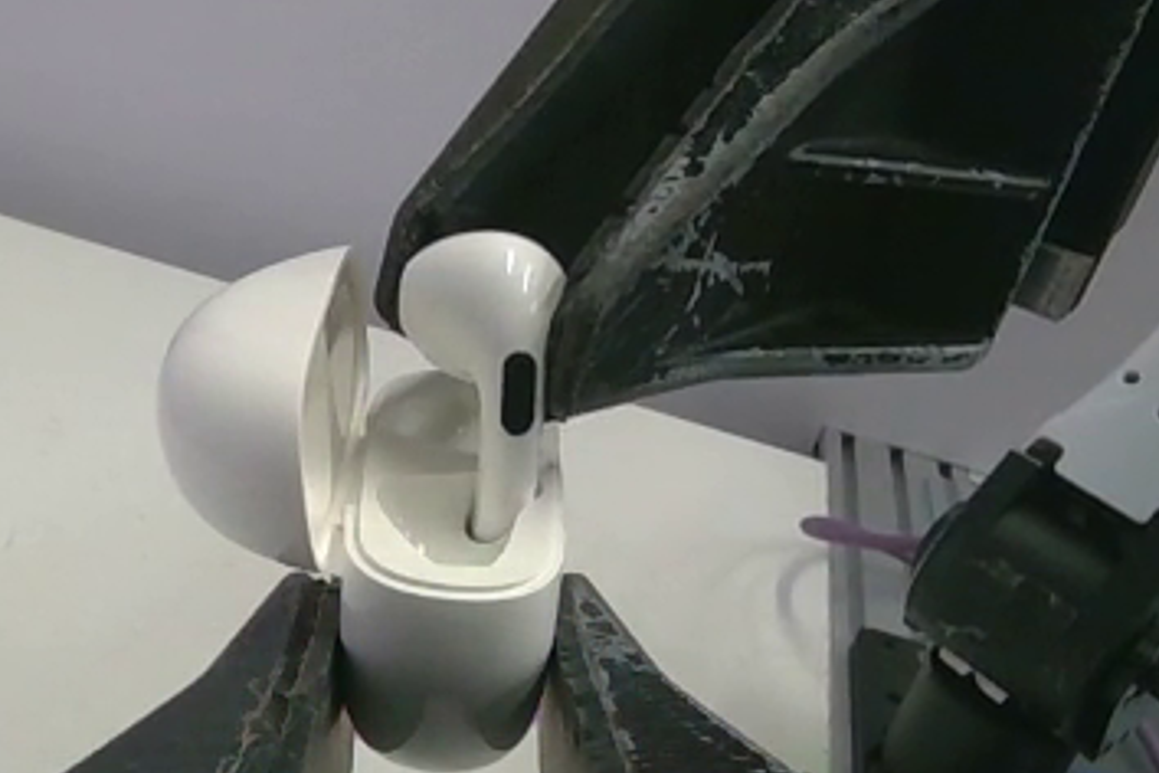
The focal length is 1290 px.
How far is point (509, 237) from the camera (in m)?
0.121
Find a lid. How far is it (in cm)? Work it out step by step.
Position in the image: (260, 401)
Opposite edges: (261, 270), (261, 555)
Apparent size = 555 − 270 = 285 px
True size ≈ 2.7 cm
Distance = focal length × true size / apparent size = 1290 × 2.7 / 285 = 12.2 cm
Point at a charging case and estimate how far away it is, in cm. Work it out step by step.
Position in the image: (325, 476)
Opposite edges: (237, 283), (538, 692)
Apparent size = √((538 − 237)² + (692 − 283)²) = 508 px
True size ≈ 4.8 cm
Distance = focal length × true size / apparent size = 1290 × 4.8 / 508 = 12.2 cm
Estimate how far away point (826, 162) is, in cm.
13.9
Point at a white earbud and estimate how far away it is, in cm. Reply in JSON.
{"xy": [479, 289], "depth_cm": 11.8}
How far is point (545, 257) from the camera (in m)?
0.121
